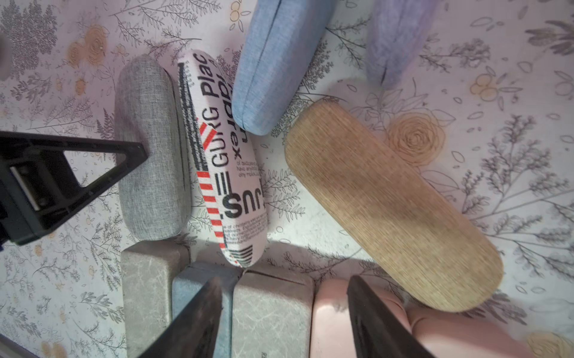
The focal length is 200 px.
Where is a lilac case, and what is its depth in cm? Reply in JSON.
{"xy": [397, 40], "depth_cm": 11.1}
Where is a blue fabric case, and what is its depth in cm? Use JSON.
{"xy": [276, 62], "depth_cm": 13.4}
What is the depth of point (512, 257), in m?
0.16
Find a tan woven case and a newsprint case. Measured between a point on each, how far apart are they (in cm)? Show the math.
Tan woven case: at (391, 202), depth ≈ 13.9 cm
Newsprint case: at (230, 161), depth ≈ 15.0 cm
Offset in the image plane ≈ 11.8 cm
Depth offset = 15.0 − 13.9 = 1.1 cm
Total distance = √(offset in the image plane² + depth offset²) = √(11.8² + 1.1²) = 11.9 cm
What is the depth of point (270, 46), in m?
0.13
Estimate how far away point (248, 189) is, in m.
0.16
